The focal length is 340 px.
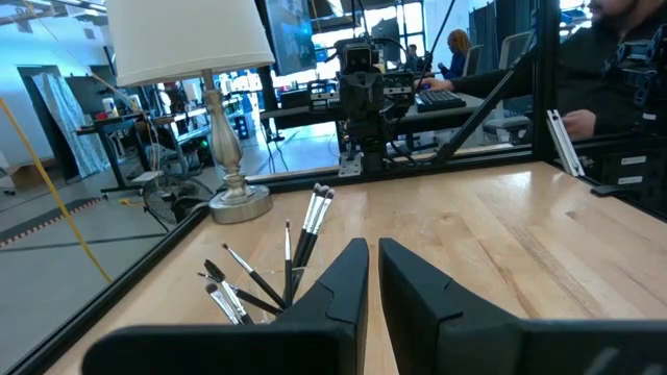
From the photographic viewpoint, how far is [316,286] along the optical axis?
7.2cm

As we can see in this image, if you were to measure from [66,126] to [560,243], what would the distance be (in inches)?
210.81

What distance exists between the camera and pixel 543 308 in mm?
337

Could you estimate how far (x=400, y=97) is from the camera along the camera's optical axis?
597mm

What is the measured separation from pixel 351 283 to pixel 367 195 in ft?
2.12

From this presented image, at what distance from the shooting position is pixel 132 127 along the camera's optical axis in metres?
3.56

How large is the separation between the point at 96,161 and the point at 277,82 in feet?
14.95

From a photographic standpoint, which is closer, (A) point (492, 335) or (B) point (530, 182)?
(A) point (492, 335)

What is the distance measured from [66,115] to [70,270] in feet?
8.52

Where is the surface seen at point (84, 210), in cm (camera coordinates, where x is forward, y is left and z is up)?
(390.5, 292.5, -21.5)

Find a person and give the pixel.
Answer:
(592, 64)

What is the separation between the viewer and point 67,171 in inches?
180.45

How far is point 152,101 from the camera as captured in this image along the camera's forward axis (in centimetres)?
353.5

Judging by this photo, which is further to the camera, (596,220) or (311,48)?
(311,48)

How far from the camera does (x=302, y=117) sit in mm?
1211

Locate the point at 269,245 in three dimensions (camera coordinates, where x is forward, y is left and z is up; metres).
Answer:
(0.572, 0.112, -0.089)

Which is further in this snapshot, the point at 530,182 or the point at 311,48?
the point at 311,48

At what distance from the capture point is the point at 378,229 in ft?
1.84

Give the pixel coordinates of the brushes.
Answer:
[289,277]
